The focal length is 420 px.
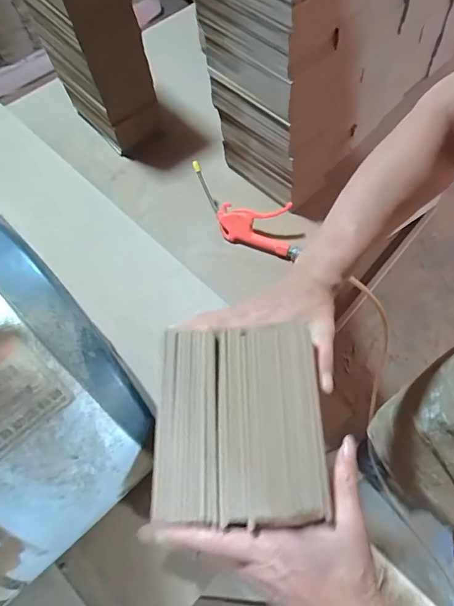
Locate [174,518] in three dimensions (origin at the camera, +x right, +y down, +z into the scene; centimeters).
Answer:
(-3.8, 16.6, 34.0)

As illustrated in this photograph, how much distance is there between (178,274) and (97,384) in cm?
22.9

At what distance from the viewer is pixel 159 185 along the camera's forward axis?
2.679 feet

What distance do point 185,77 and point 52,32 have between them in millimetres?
578

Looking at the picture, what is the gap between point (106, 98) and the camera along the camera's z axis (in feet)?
2.366

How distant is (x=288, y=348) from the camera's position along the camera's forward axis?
0.398 meters

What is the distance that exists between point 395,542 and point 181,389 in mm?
1092

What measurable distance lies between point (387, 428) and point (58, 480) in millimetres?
625

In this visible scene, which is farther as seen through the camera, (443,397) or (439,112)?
(443,397)

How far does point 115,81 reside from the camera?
2.317 feet

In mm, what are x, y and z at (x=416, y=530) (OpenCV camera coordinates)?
(539, 645, 1140)

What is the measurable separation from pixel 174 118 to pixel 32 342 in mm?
590

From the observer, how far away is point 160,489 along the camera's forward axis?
35.0cm

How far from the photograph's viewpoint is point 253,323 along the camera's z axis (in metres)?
0.419

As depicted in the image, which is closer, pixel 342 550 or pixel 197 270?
pixel 342 550

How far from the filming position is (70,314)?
36.0 centimetres

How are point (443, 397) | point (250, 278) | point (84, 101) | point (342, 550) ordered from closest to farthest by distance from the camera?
point (342, 550) → point (443, 397) → point (250, 278) → point (84, 101)

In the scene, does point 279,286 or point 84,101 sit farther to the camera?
point 84,101

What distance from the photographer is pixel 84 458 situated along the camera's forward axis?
1.185 feet

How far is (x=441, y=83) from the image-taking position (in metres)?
0.390

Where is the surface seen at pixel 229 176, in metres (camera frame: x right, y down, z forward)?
(0.010, -0.250, 0.832)

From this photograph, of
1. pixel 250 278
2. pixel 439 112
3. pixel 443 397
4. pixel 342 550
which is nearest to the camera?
pixel 342 550

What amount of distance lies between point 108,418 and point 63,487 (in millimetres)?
60
